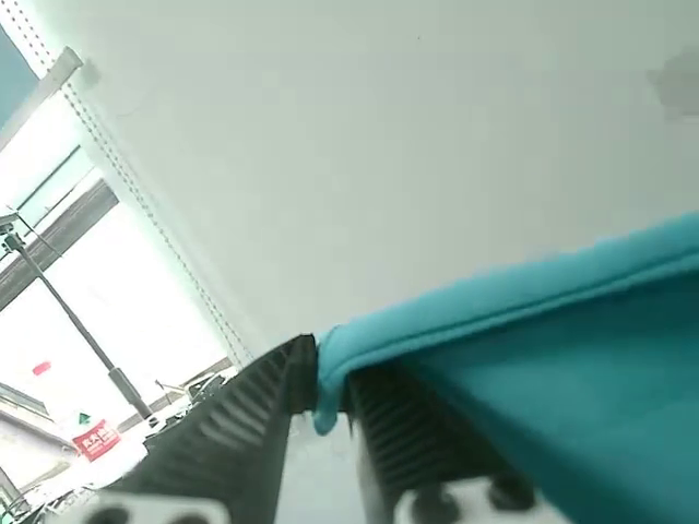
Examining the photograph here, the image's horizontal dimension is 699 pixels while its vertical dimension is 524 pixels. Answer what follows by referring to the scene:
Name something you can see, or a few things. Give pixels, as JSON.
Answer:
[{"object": "teal shirt", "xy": [546, 372]}]

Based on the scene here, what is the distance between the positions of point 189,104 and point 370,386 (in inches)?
19.07

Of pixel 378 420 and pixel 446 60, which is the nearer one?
pixel 378 420

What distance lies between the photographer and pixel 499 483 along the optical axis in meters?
0.08

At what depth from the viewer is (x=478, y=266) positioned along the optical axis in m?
0.47

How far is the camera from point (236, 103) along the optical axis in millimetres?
507

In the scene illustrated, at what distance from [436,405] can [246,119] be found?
0.46 metres

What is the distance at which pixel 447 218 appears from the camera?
0.47m

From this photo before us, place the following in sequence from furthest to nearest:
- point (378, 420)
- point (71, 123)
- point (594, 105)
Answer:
1. point (71, 123)
2. point (594, 105)
3. point (378, 420)

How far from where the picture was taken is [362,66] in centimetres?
45.8

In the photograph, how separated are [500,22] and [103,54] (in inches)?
16.17

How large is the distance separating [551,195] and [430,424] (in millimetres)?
388

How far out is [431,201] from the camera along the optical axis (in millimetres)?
470

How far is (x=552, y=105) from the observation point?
0.42 metres

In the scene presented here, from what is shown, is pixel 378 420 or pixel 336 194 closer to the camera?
pixel 378 420

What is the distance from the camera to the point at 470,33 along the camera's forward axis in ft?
1.39

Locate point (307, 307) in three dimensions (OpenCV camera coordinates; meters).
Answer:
(-0.034, 0.054, 0.542)

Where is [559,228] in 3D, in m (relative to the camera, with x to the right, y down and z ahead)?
(0.195, -0.025, 0.439)
